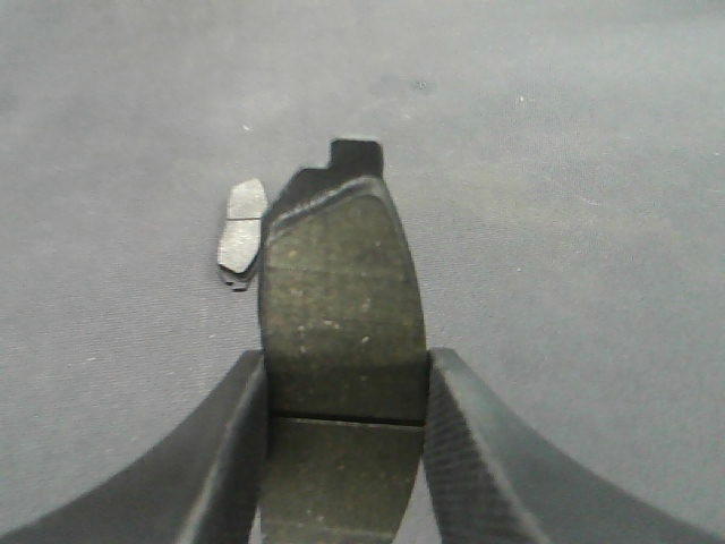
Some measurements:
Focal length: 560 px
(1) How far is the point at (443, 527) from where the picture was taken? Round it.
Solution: about 0.11 m
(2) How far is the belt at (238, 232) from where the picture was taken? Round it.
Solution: about 0.43 m
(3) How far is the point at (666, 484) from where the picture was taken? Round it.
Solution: about 0.32 m
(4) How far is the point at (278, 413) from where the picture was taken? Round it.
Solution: about 0.12 m
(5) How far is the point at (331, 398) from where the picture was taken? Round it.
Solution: about 0.12 m
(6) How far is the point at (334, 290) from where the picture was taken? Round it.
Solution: about 0.11 m
